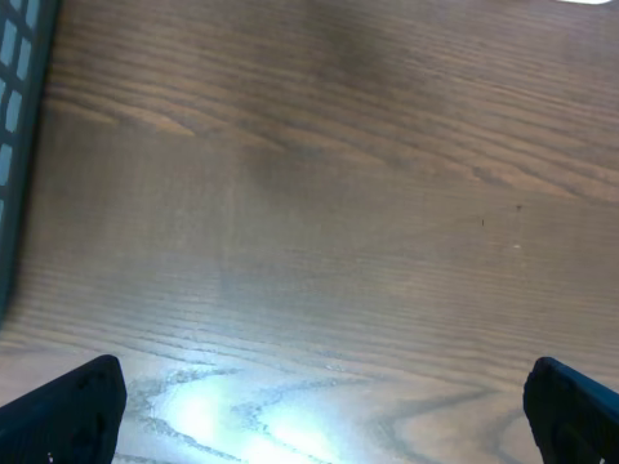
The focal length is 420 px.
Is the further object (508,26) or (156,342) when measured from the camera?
(508,26)

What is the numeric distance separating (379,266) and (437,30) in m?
0.219

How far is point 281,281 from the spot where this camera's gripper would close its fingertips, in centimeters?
25.1

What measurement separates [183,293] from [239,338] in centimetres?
5.7

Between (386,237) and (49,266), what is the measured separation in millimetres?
267

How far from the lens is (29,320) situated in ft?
1.061

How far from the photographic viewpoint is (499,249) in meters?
0.366

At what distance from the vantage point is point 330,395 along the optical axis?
344 mm

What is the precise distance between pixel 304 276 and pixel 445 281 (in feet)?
0.401

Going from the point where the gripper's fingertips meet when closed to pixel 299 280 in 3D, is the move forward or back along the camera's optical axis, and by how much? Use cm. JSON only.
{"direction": "forward", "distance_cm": 25.1}

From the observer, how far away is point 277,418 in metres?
0.339

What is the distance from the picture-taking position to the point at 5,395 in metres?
0.319

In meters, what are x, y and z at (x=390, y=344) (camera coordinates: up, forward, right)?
(-0.095, 0.351, 0.068)

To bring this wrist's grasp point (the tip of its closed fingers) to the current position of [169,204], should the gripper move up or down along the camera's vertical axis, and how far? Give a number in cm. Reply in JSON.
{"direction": "up", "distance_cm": 5.6}

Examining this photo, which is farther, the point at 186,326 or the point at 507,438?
the point at 507,438

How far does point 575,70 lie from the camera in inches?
15.11

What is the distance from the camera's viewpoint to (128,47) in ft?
1.122

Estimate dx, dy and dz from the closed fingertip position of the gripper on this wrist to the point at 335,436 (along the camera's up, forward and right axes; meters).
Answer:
(-0.134, 0.248, 0.019)

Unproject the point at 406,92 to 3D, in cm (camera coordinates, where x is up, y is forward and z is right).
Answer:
(12.3, 36.5, 8.6)

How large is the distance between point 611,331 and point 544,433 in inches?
14.58

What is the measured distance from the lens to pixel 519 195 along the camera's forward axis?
37.1 cm

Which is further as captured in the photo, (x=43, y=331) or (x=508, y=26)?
(x=508, y=26)

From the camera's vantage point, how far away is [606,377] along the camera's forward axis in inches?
14.56

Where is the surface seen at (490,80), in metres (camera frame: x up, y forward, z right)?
(0.138, 0.374, 0.165)

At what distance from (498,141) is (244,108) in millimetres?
226
